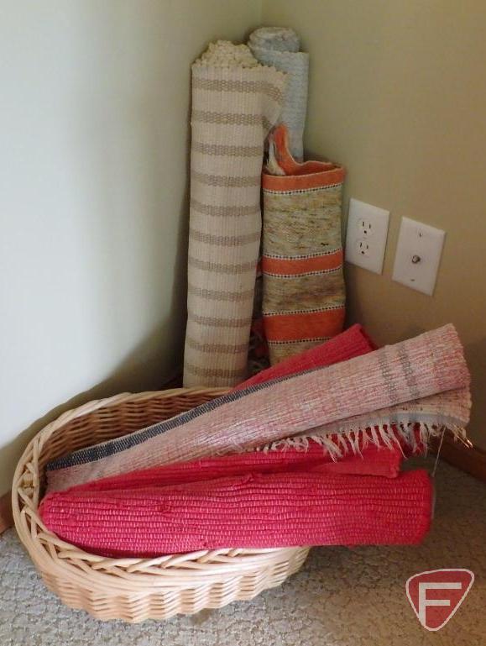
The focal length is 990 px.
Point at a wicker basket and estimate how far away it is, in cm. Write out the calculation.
Pixel: (133, 575)
Opposite edges: (33, 441), (224, 605)
Size in pixels = sqrt((224 - 33)^2 + (605 - 441)^2) = 252 px
Physical size: about 35.3 cm
Distance from the camera = focal length * physical size / size in pixels = 990 * 35.3 / 252 = 138.7 cm
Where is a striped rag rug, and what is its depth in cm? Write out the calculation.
Pixel: (301, 412)
Opposite edges: (49, 469), (466, 375)
Size in pixels = sqrt((466 - 49)^2 + (469 - 375)^2) = 427 px
Physical size: about 62.5 cm
Distance from the camera = focal length * physical size / size in pixels = 990 * 62.5 / 427 = 144.9 cm
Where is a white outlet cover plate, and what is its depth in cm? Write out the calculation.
Pixel: (418, 255)
Opposite edges: (417, 291), (419, 222)
Size in pixels = sqrt((419 - 417)^2 + (291 - 222)^2) = 69 px
Physical size: about 11.0 cm
Distance from the camera = focal length * physical size / size in pixels = 990 * 11.0 / 69 = 157.8 cm
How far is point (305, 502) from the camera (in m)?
1.368
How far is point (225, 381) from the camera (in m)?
1.711
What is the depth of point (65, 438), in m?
1.580
